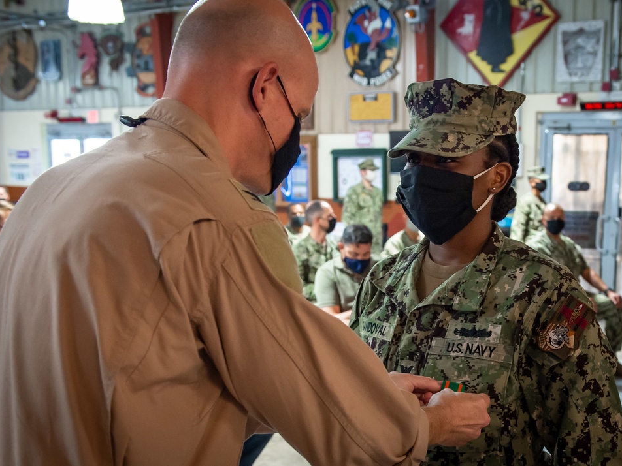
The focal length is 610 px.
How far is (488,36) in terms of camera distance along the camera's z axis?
781 cm

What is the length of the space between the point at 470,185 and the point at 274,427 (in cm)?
97

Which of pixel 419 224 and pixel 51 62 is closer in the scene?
pixel 419 224

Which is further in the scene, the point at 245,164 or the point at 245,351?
the point at 245,164

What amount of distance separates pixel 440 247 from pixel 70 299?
118cm

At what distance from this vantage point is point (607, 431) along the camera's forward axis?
1452 millimetres

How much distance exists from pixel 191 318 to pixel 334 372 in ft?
0.83

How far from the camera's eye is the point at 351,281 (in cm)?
448

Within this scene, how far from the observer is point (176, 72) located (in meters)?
1.17

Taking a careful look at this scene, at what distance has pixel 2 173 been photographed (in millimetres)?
12248

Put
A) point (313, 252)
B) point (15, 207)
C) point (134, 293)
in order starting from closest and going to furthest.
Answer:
1. point (134, 293)
2. point (15, 207)
3. point (313, 252)

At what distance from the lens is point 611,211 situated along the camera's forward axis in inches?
291

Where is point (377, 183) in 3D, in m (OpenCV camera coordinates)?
(0.95, -0.72, 8.79)

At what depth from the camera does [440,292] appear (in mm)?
1686

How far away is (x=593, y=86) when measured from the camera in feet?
23.9

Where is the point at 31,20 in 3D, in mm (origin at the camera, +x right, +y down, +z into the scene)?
(-4842, -3687, 10604)

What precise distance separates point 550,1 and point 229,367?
7709 millimetres

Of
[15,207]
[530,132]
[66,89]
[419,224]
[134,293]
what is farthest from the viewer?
[66,89]

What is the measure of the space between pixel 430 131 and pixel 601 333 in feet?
2.27

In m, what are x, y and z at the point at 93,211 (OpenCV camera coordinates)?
(-0.34, -0.03, 0.95)

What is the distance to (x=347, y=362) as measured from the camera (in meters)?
1.04

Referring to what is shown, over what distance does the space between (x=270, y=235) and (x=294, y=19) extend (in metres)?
0.46

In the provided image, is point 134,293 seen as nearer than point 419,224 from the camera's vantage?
Yes
